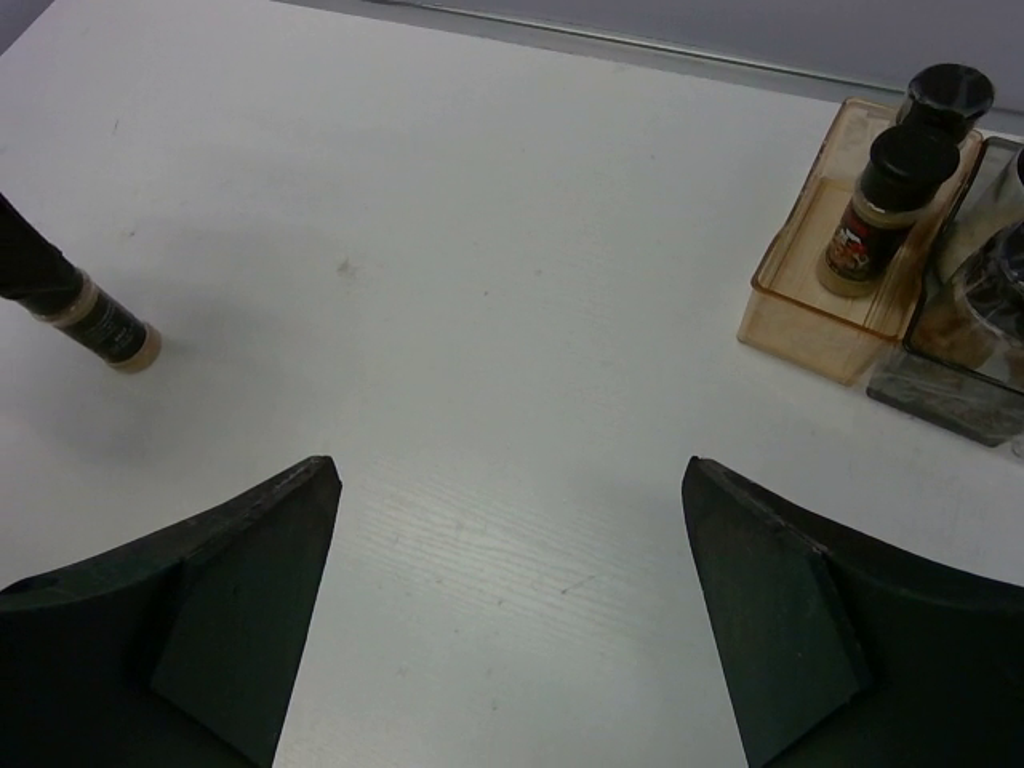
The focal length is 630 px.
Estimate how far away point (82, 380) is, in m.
0.446
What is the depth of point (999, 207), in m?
0.322
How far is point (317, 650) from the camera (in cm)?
34.7
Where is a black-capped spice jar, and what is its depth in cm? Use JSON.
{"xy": [916, 159], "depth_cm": 31.1}
